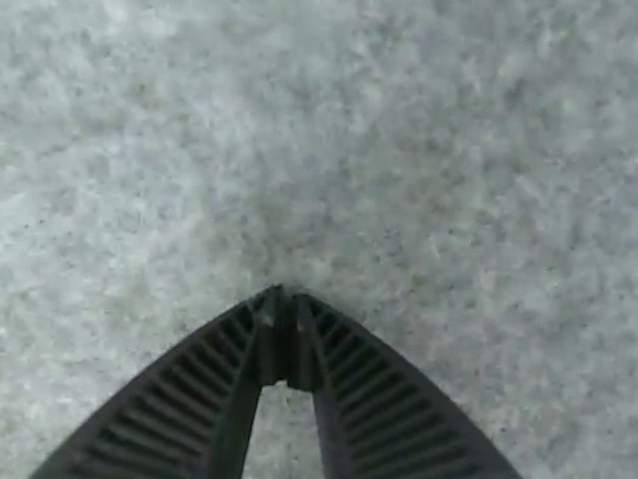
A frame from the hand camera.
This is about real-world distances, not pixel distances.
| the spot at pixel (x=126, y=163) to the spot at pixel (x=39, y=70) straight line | 0.02 meters |
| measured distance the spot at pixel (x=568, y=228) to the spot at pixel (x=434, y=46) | 0.04 meters |
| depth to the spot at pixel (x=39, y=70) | 0.11 meters |
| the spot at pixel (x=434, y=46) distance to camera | 0.11 meters |
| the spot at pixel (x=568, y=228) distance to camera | 0.12 meters |
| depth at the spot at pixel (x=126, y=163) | 0.12 meters |
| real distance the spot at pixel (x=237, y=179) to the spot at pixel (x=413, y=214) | 0.03 meters |
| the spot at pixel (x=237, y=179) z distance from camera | 0.12 meters |
